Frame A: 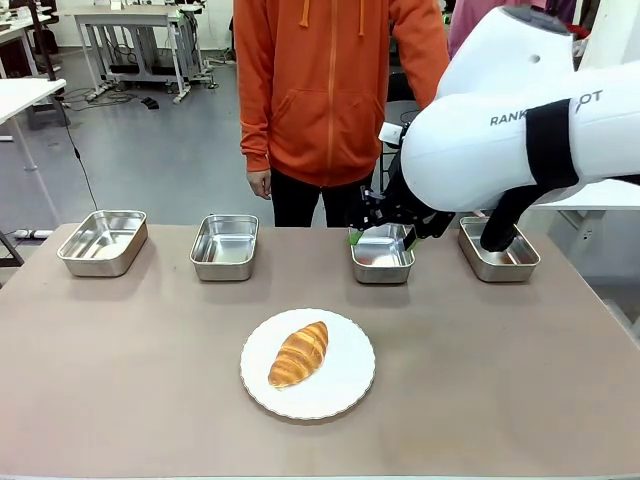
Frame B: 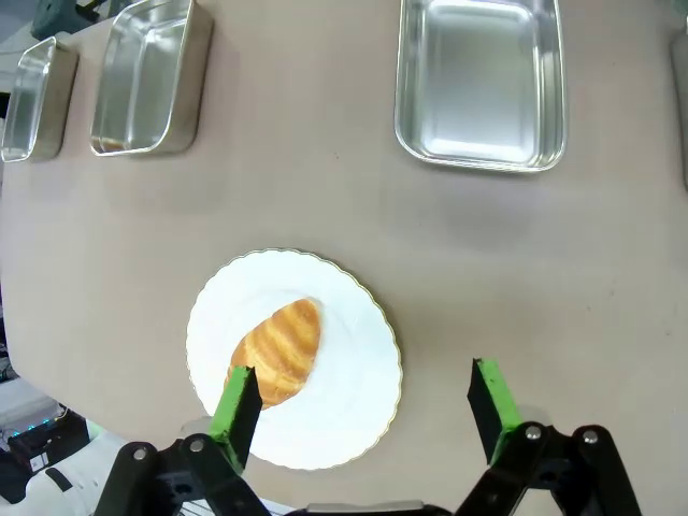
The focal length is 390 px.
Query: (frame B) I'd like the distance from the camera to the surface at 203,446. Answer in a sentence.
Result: The estimated depth of the surface at 203,446 from the camera is 9.1 centimetres.
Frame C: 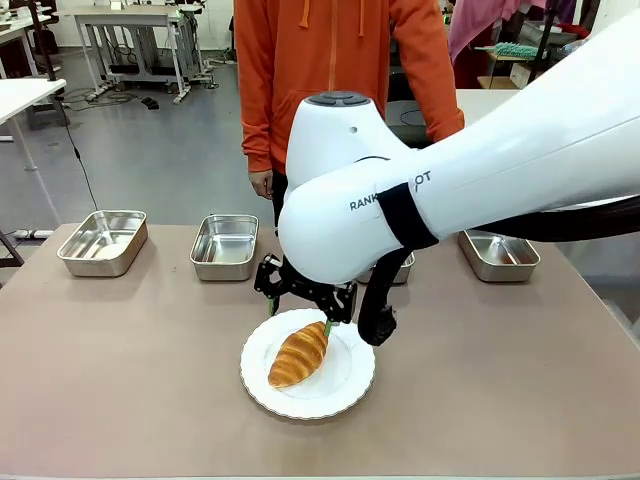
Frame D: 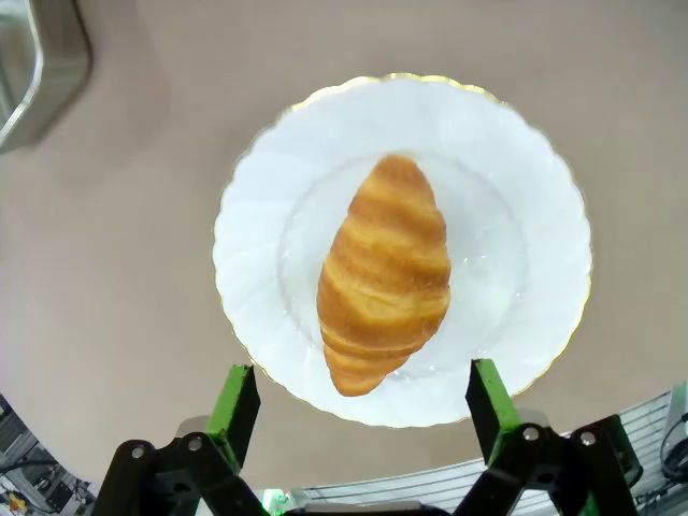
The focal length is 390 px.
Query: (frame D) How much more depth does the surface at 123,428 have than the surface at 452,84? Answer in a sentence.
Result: Compared with the surface at 452,84, the surface at 123,428 is farther from the lens by 17.6 centimetres.
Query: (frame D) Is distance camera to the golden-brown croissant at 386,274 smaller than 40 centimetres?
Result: yes
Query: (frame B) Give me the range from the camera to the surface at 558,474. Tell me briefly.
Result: The depth at the surface at 558,474 is 8.4 centimetres.
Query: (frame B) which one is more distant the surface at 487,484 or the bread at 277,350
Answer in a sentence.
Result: From the camera's viewpoint, the farther of the surface at 487,484 and the bread at 277,350 is the bread at 277,350.
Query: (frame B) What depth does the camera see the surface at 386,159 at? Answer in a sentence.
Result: The distance between the lens and the surface at 386,159 is 32.6 centimetres.
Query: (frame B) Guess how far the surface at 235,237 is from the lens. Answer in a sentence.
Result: The camera is separated from the surface at 235,237 by 37.0 centimetres.
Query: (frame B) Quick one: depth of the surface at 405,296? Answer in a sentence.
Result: The image puts the surface at 405,296 at a depth of 33.2 centimetres.
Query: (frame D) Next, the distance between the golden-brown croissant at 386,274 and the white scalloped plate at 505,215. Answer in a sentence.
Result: distance from the golden-brown croissant at 386,274 to the white scalloped plate at 505,215 is roughly 7.4 centimetres
